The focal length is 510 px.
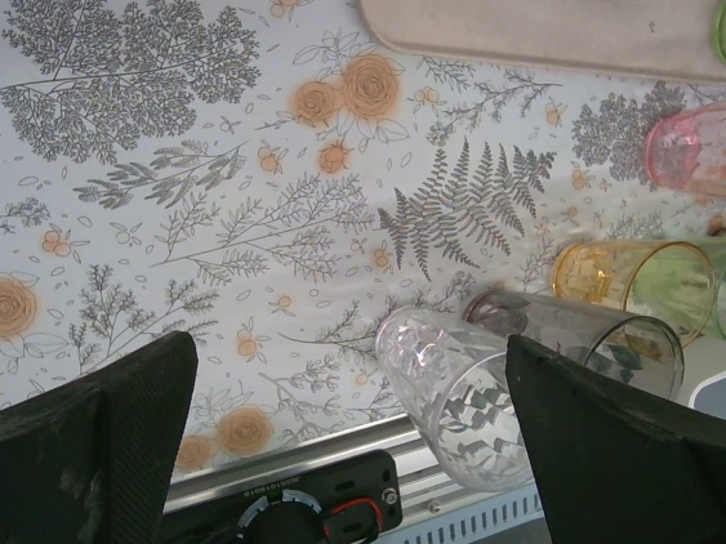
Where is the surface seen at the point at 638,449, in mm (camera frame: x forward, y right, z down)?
(80, 43, 28)

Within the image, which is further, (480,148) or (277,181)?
(480,148)

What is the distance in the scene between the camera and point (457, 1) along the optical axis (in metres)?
0.36

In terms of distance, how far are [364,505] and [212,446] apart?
0.438 feet

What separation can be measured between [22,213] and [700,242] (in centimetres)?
47.4

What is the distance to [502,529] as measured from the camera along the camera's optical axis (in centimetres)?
46.9

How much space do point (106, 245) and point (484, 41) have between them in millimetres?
301

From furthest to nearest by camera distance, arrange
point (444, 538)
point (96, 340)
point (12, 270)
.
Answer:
point (444, 538)
point (96, 340)
point (12, 270)

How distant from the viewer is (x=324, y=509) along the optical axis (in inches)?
15.40

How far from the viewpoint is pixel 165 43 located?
311 mm

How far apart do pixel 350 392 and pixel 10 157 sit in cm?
27.8

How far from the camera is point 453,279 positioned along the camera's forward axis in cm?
40.4

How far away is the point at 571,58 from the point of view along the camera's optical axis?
1.308ft

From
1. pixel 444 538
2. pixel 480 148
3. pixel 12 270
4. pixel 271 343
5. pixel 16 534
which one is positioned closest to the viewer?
pixel 16 534

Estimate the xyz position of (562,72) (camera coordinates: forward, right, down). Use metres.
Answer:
(0.401, 0.156, -0.156)

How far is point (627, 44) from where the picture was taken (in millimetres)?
412

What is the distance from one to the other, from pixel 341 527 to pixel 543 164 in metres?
0.34

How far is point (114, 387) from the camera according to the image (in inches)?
3.84

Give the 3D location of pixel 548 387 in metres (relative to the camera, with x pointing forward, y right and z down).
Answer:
(0.116, 0.042, 0.026)

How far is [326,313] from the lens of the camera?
0.38 meters

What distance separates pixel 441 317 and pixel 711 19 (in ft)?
1.15

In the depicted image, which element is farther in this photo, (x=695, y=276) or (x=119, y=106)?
(x=695, y=276)

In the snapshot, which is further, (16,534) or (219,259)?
(219,259)
